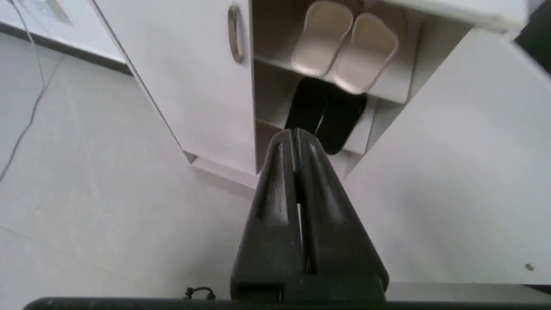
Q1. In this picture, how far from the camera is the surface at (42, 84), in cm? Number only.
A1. 115.5

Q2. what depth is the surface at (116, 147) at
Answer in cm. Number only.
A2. 106.6

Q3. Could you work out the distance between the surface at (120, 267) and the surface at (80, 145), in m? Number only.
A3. 0.497

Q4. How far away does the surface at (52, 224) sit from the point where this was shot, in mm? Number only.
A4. 957

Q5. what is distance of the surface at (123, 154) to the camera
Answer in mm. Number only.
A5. 1054

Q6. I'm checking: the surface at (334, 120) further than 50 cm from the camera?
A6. yes

